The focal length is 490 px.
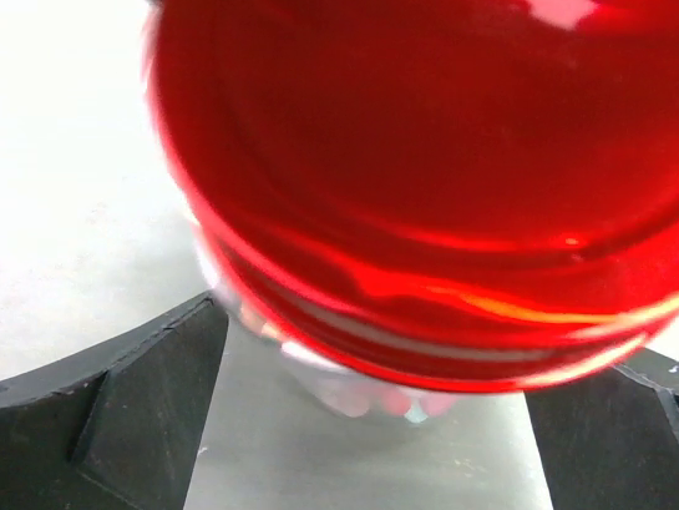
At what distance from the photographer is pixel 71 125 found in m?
0.23

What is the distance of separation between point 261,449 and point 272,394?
0.060 feet

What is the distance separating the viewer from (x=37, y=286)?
20.0cm

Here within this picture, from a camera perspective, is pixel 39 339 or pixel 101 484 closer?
pixel 101 484

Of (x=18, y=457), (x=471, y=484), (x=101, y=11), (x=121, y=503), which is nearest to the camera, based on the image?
(x=18, y=457)

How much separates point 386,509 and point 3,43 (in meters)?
0.28

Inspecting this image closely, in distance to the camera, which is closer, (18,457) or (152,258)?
(18,457)

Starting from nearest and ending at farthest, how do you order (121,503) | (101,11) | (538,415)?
(121,503), (538,415), (101,11)

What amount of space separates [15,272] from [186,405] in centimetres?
12.8

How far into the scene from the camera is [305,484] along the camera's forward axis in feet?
0.54

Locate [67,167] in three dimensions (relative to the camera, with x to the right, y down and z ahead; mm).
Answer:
(-120, -39, 219)

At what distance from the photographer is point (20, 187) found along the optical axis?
0.22 metres

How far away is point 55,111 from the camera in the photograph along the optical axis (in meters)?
0.23

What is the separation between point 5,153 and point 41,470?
0.671ft

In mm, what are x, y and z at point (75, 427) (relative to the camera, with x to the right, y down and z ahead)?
(-41, 27, 77)

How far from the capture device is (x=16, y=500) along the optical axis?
0.07 metres

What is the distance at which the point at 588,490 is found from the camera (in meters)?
0.10

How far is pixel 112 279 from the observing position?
19.7 cm

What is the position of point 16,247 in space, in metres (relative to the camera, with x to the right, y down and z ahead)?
(-0.134, -0.003, 0.207)

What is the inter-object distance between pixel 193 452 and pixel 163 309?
7.6 cm

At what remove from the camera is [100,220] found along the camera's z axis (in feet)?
0.68

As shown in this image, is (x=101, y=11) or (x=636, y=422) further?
(x=101, y=11)

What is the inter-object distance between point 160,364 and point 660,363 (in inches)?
3.90
